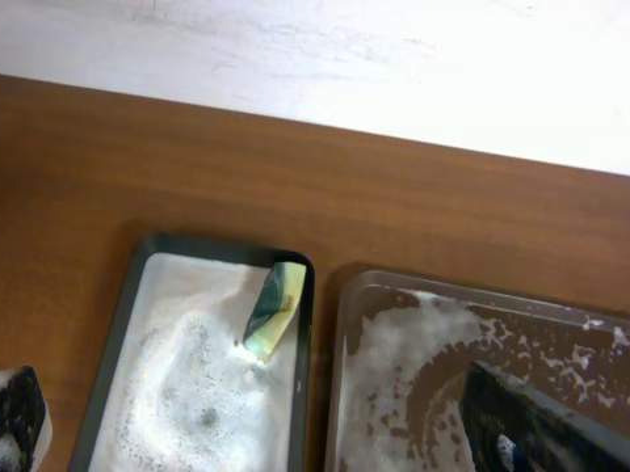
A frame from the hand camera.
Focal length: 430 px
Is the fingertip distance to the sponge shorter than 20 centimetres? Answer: no
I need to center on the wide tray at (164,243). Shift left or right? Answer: left
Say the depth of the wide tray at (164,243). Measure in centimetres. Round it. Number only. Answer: 46
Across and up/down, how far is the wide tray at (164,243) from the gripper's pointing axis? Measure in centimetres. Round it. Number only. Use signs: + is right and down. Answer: [-10, 14]
